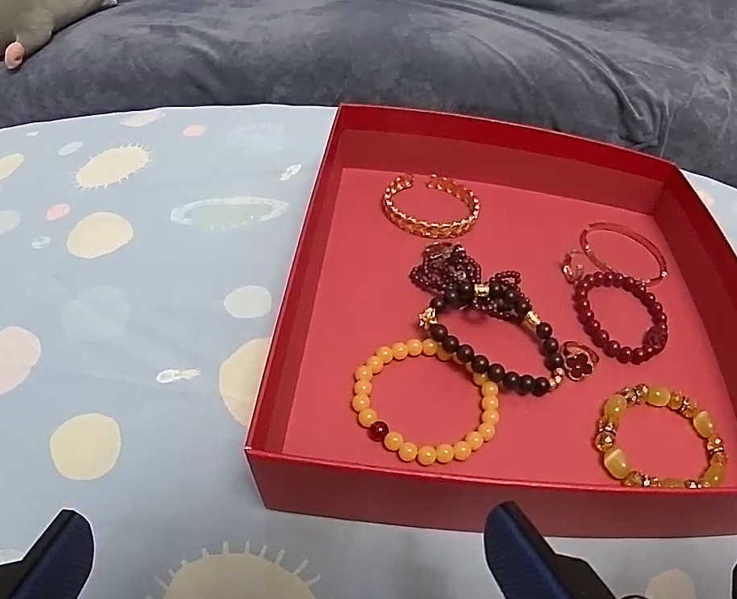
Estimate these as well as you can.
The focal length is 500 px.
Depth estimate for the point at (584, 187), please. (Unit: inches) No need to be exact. Approximately 13 in.
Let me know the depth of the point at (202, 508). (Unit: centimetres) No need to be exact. Looks like 17 cm.
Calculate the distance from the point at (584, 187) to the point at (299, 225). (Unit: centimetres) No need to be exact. Roughly 20 cm.
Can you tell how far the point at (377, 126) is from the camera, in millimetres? About 312 mm from the camera.
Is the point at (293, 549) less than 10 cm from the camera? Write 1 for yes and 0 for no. 0
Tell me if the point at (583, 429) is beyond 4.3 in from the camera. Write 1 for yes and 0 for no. 1
